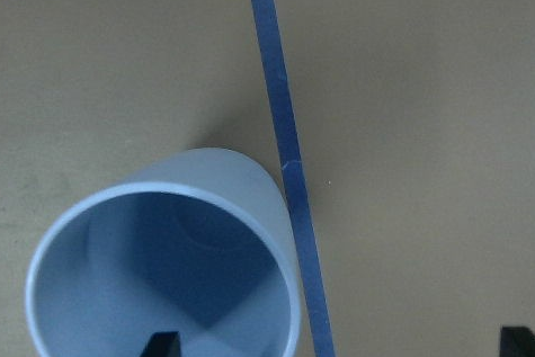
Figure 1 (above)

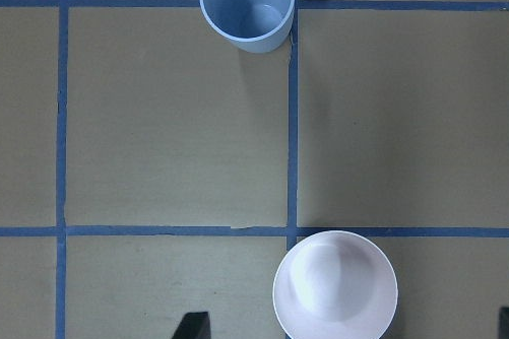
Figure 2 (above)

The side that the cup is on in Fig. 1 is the left.
